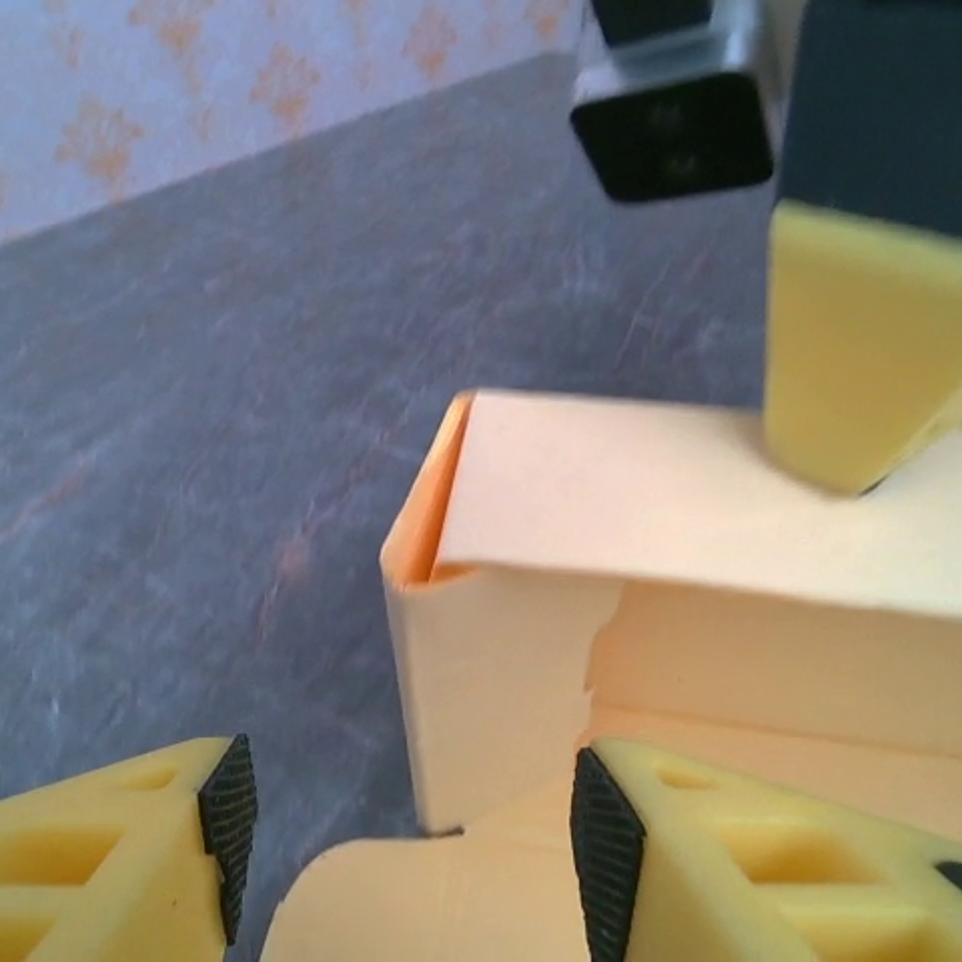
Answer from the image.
end effector tip to the paper box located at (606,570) distance	3.9cm.
